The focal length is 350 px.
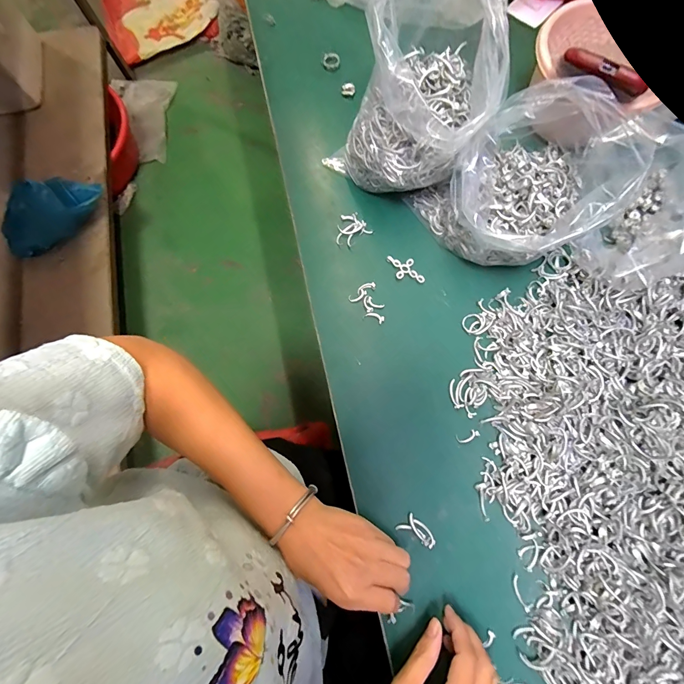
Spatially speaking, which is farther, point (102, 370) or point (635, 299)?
point (635, 299)

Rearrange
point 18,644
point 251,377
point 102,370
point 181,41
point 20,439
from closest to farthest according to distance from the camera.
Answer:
1. point 18,644
2. point 20,439
3. point 102,370
4. point 251,377
5. point 181,41

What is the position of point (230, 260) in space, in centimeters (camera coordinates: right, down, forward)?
(-37.6, -27.5, 117.5)

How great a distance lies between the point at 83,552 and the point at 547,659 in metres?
0.374

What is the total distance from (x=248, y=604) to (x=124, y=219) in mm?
1353

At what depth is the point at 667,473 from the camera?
1.063 feet

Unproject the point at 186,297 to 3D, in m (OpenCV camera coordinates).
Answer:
(-0.519, -0.149, 1.170)

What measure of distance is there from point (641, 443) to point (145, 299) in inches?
50.36

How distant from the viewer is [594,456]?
336 mm

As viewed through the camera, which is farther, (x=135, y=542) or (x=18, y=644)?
(x=135, y=542)

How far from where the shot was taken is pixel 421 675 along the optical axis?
0.272 meters

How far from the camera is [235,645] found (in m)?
0.182

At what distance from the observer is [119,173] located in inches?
45.47

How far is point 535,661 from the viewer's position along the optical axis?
30.8 cm

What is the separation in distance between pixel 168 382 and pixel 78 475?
113mm

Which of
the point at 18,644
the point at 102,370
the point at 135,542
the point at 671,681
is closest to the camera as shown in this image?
the point at 18,644

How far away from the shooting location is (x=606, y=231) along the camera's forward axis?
40.7cm

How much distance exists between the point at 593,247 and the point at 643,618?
35.8 cm

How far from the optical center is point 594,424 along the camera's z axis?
345 mm

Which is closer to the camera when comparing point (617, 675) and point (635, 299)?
point (617, 675)

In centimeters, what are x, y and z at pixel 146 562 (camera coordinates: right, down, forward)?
(-10.5, 11.9, 18.9)

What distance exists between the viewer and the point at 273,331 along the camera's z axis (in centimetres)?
111.7

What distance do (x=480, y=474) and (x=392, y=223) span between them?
0.292 metres
